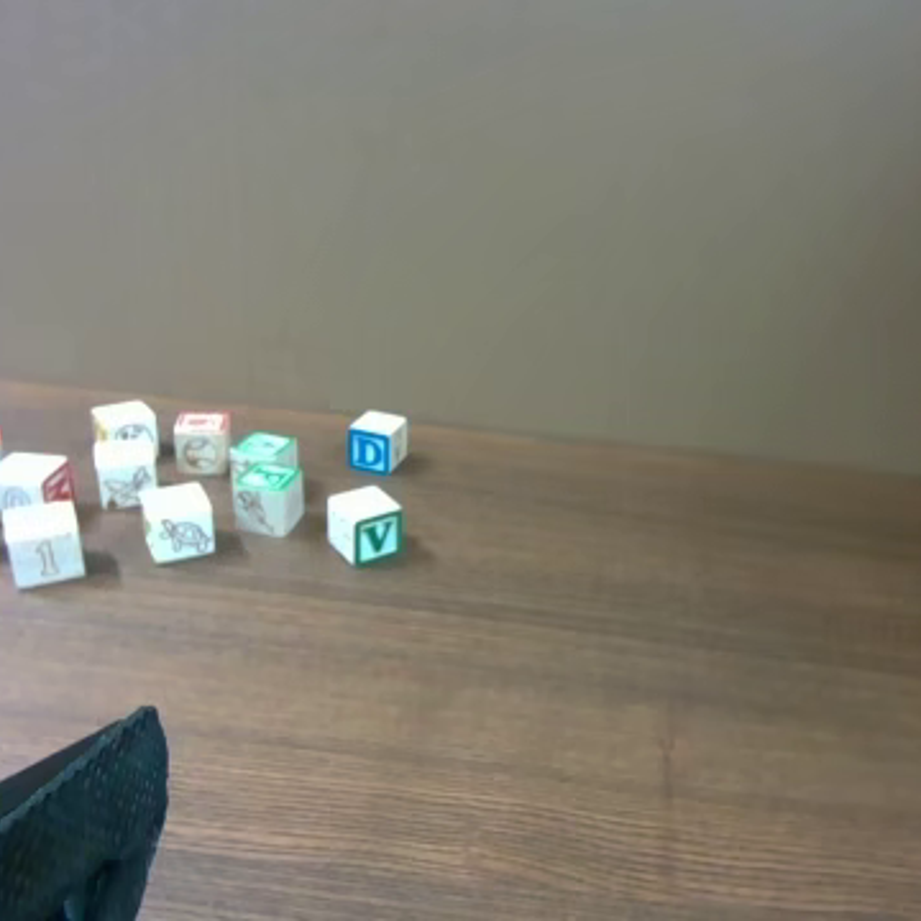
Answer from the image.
**Question:** If I flick the green-printed cube at column 272, row 484 sideways toward whichever left-or-right border of the image is closest, does it go left or right?
**Answer:** Left

**Question:** Relative to the green-printed cube at column 272, row 484, which way, left or right in the camera view, is the gripper's sideways misalignment?
**Answer:** Right

**Question:** After a pan to centre the pale cube at column 39, row 525 that stops halfway, on which side of centre does the pale cube at column 39, row 525 remain, left or right?
**Answer:** Left

**Question:** If the gripper and the pale cube at column 39, row 525 were listed in the camera's left-to-right order, would the pale cube at column 39, row 525 come last?
**Answer:** No

